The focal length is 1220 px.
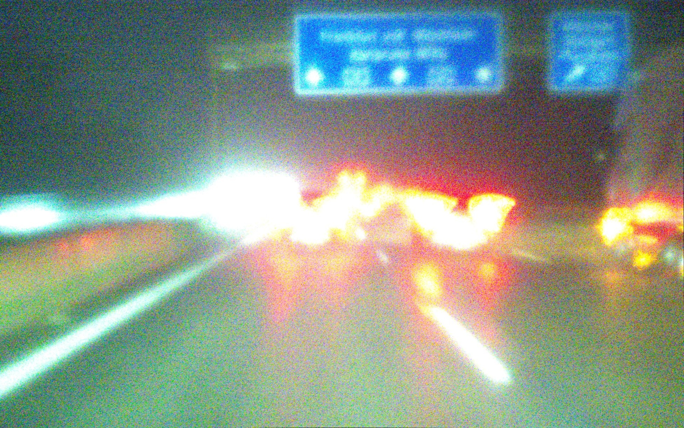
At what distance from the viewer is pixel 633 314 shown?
53.8 metres

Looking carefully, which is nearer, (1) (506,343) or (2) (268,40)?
(1) (506,343)

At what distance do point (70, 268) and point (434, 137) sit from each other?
126 ft

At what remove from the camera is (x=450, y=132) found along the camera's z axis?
2132 inches

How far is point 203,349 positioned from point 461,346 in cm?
257

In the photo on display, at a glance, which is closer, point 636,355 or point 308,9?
point 636,355

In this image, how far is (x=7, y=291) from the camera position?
1371 centimetres

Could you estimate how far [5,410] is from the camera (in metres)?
8.49

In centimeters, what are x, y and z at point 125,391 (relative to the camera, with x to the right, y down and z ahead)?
(-166, 140, 949)

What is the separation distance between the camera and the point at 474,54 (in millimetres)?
53863

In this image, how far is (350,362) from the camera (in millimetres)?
11162

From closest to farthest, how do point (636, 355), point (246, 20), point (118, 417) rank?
point (118, 417) → point (636, 355) → point (246, 20)

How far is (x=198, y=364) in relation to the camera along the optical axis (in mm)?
11044

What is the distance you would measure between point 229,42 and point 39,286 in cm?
3995

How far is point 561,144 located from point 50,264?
134 ft

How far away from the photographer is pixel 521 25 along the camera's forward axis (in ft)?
176

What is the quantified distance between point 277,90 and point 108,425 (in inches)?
1819

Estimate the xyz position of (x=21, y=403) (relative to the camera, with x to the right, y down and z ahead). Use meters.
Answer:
(-2.33, 1.41, 8.91)

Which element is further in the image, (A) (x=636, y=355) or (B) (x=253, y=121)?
(B) (x=253, y=121)

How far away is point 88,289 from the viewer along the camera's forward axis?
56.8 ft

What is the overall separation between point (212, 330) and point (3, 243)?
390 cm

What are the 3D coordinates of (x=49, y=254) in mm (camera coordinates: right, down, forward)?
(-3810, 591, 16039)

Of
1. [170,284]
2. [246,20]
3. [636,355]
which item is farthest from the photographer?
[246,20]
